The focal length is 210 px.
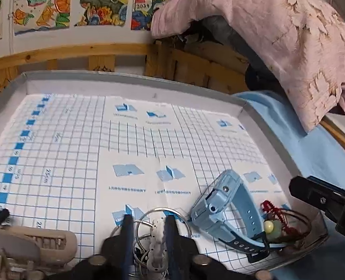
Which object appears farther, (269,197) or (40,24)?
(40,24)

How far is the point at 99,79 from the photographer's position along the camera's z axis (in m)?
0.264

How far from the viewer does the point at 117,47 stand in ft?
2.791

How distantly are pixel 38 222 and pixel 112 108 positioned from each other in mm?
167

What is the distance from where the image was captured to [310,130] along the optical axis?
289mm

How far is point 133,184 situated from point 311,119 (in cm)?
30.3

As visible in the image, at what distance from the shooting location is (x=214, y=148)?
9.86 inches

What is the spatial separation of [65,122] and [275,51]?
15.80 inches

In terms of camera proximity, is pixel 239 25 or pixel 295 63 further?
pixel 239 25

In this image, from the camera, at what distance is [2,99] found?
17.9 centimetres

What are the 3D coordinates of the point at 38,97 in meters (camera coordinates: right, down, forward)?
(-0.179, -0.064, 0.234)

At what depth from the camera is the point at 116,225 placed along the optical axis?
0.141 m

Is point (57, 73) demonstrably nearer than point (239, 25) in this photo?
Yes

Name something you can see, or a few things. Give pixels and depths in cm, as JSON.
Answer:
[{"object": "tray", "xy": [119, 79], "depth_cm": 27.2}]

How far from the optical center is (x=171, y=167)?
0.674ft

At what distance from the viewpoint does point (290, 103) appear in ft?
1.134

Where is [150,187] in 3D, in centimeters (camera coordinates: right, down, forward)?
(-1.9, 4.2, 17.8)

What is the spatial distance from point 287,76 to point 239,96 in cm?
11.7
